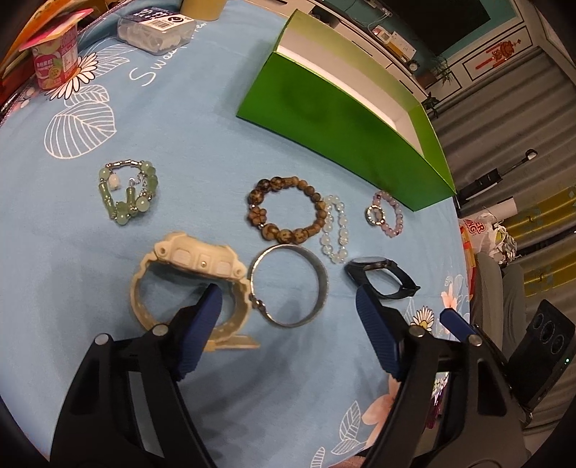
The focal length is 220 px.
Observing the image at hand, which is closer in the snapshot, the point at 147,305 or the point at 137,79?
the point at 147,305

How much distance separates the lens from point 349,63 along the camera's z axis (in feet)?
0.878

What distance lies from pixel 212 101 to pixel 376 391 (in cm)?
31.8

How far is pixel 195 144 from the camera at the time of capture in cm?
14.7

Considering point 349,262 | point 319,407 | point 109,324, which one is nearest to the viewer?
point 109,324

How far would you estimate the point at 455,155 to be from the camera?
6.035ft

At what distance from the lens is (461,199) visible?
1.686 m

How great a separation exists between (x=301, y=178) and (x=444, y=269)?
12.05 inches

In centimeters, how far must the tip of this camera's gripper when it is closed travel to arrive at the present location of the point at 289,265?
3.0

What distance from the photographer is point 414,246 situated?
263mm

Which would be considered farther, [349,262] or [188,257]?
[349,262]

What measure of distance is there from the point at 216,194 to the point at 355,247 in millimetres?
132

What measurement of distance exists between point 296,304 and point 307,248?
4.5 cm

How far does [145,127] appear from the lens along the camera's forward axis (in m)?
0.128

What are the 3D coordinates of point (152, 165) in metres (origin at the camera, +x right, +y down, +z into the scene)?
(-0.092, -0.042, 0.126)

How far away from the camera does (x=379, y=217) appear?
0.233 meters

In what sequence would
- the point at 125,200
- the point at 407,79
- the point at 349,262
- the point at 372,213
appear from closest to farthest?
the point at 125,200, the point at 349,262, the point at 372,213, the point at 407,79

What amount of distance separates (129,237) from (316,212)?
0.145m

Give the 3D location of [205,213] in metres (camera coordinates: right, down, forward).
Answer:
(-0.054, -0.010, 0.137)

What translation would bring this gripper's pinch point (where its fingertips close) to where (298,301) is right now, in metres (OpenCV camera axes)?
(0.008, 0.018, 0.023)

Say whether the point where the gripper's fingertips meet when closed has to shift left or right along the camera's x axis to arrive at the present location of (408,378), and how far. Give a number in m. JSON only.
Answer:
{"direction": "right", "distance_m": 0.038}

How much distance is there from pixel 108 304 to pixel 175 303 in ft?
0.142

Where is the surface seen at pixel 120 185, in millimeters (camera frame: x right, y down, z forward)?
(-108, -27, 110)

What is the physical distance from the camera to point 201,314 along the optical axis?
0.081 m

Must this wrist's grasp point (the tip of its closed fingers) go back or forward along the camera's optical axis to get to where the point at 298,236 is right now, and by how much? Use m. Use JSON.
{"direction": "forward", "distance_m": 0.031}

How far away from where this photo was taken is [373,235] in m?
0.219

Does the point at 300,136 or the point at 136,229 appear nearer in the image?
the point at 136,229
